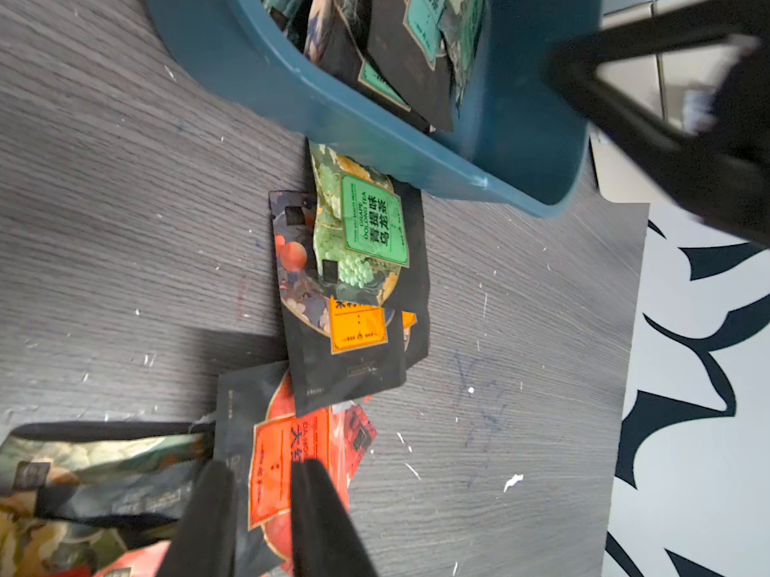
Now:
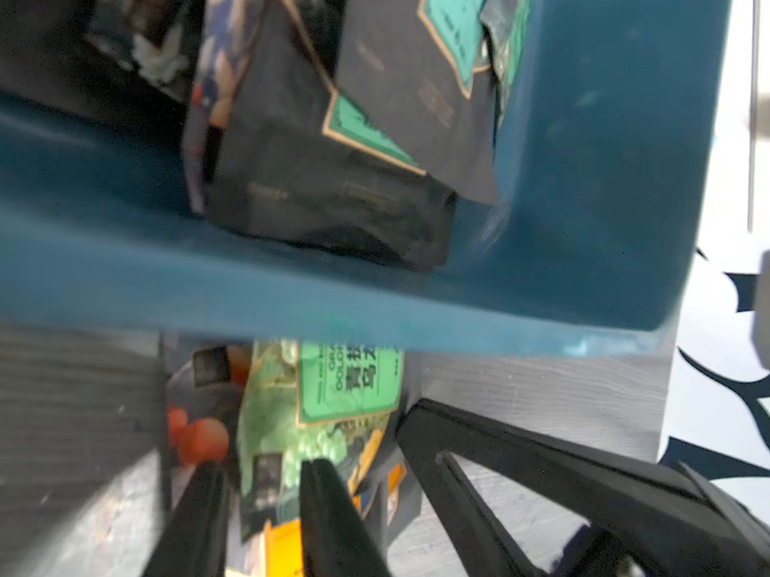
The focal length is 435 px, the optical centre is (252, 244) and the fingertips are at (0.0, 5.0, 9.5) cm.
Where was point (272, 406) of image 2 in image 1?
[330, 237]
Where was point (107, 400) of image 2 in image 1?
[244, 224]
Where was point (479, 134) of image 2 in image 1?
[441, 93]
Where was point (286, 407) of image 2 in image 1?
[337, 239]
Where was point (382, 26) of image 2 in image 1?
[386, 28]
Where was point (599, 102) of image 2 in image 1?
[527, 82]
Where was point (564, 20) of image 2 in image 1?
[505, 33]
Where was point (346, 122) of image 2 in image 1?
[369, 76]
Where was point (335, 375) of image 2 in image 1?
[363, 230]
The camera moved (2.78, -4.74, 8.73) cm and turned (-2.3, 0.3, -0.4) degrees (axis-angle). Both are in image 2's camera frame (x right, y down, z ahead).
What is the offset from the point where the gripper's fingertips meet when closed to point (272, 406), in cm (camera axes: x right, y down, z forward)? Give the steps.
Match in image 1: (330, 237)
Lens distortion: small
Without the rotation = (330, 237) rotated by (2.3, -0.3, 0.4) degrees = (328, 220)
Shift in y = 220 − 406 = -186 px
Pixels from centre = 220 − 244 = -24 px
Depth = (focal length × move down − pixels from centre × move ahead) / shift = (435 × (-4.74) − (-24) × 8.73) / (-186) = (-2061.9 − (-209.52)) / (-186) = -1852.38 / (-186) = 10.0 cm
Right of the camera ≈ 0.5 cm
Down from the camera ≈ 3.5 cm
From the fingertips = (right, down, depth) − fingertips = (0.5, 3.5, 10.0) − (0.0, 5.0, 9.5) = (0.5, -1.5, 0.5) cm
Is that point where the fingertips would close? maybe
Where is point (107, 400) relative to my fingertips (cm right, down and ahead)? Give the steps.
Match in image 1: (244, 224)
Lens distortion: small
Without the rotation = (244, 224) rotated by (2.3, -0.3, 0.4) degrees = (242, 206)
Shift in y = 206 − 400 = -194 px
Pixels from centre = 206 − 244 = -38 px
Depth = (focal length × move down − pixels from centre × move ahead) / shift = (435 × (-4.74) − (-38) × 8.73) / (-194) = (-2061.9 − (-331.74)) / (-194) = -1730.16 / (-194) = 8.9 cm
Right of the camera ≈ -3.0 cm
Down from the camera ≈ 3.0 cm
From the fingertips = (right, down, depth) − fingertips = (-3.0, 3.0, 8.9) − (0.0, 5.0, 9.5) = (-3.0, -2.0, -0.6) cm
Is that point where the fingertips would close? no
